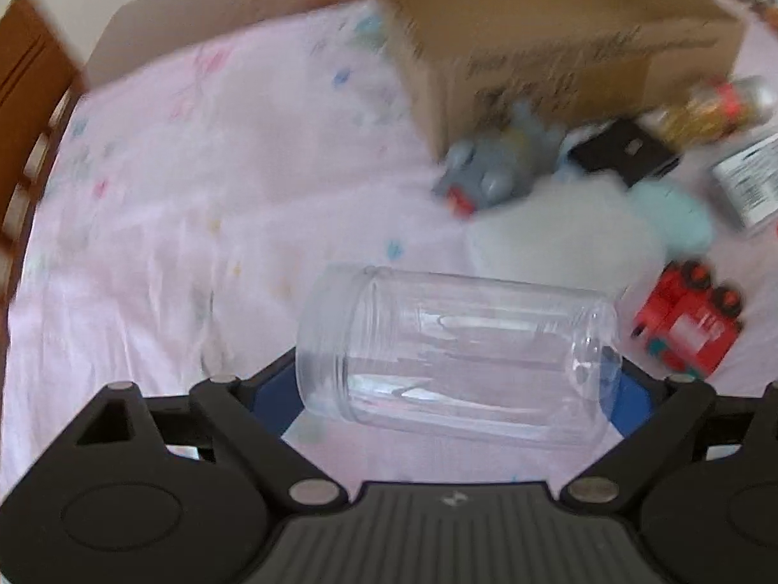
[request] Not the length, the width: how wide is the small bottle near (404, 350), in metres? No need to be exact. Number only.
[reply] 0.04
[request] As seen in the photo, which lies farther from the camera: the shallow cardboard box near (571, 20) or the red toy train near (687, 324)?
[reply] shallow cardboard box
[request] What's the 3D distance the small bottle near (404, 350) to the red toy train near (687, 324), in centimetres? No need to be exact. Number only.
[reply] 15
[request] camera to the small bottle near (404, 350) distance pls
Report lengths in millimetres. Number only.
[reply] 116
